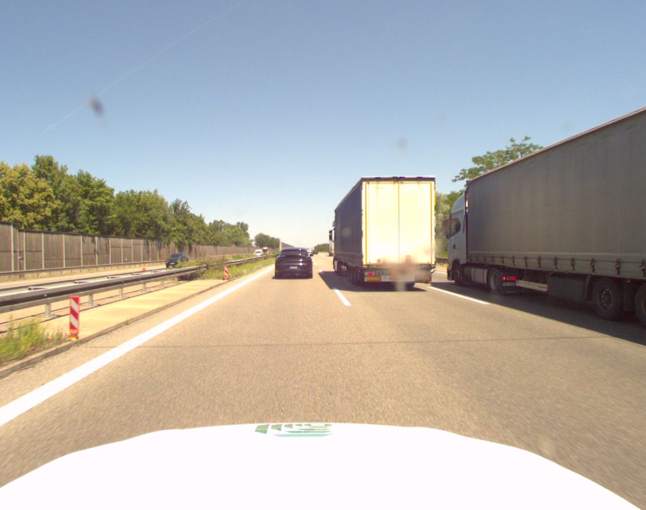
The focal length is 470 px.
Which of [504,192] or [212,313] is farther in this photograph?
[504,192]

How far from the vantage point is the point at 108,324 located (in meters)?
8.67

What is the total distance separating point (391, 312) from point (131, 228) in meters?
64.8

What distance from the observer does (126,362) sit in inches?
244

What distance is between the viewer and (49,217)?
46.8 meters

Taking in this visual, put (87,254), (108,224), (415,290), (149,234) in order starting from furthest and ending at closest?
(149,234) → (108,224) → (87,254) → (415,290)

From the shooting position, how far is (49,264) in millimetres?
45265

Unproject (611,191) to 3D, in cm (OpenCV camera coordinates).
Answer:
(578, -128, 1003)

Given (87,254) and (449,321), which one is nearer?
(449,321)

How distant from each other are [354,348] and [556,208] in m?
7.53

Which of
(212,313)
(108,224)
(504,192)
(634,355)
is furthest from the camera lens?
(108,224)

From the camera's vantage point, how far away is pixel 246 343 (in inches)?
296

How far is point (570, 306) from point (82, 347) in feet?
36.5

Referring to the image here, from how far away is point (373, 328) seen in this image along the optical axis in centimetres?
888

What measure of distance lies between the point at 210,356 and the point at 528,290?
10914 millimetres

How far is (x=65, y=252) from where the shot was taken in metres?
48.4

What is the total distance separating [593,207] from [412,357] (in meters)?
6.50

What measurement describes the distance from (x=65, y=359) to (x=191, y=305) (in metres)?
6.02

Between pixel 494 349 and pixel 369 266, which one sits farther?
pixel 369 266

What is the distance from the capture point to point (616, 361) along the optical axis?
21.2 ft

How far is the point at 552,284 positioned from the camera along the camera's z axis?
12409mm

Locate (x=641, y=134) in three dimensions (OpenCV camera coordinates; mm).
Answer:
(5806, -2211, 9146)

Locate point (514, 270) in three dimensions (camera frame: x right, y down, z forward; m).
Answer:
(5.63, 0.46, 14.60)
